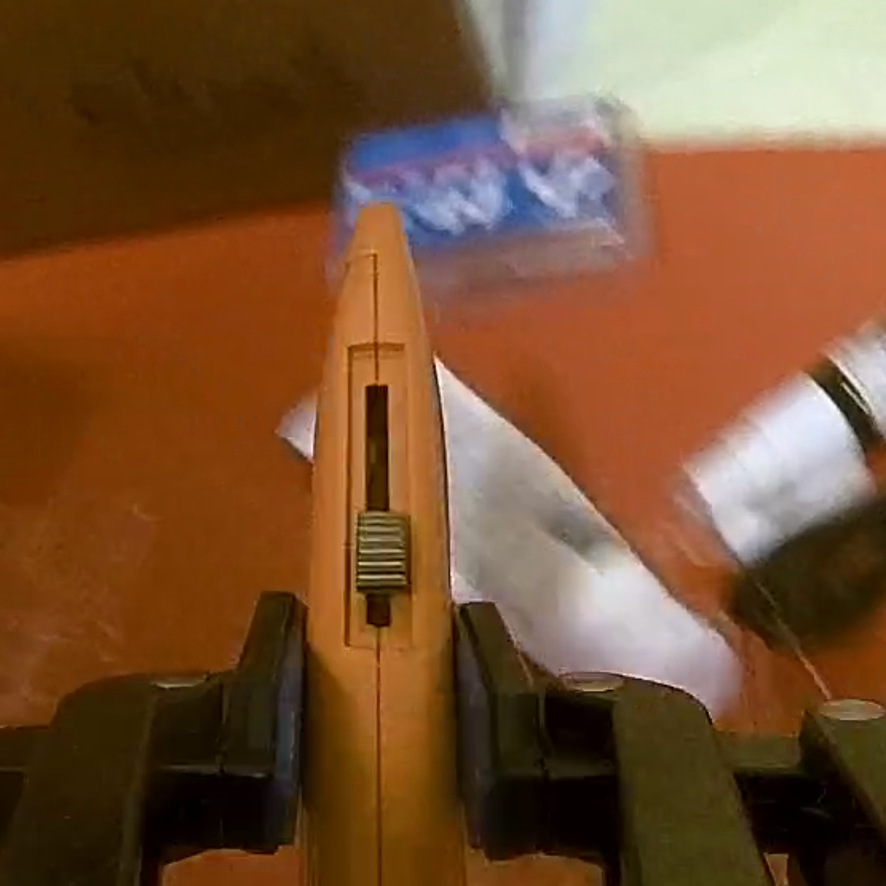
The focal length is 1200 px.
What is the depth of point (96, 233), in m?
0.400
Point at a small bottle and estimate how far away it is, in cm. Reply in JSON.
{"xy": [792, 465], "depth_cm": 25.0}
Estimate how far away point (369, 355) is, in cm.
15.3
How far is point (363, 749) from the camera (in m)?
0.113
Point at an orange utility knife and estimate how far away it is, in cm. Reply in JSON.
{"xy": [383, 832], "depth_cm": 10.8}
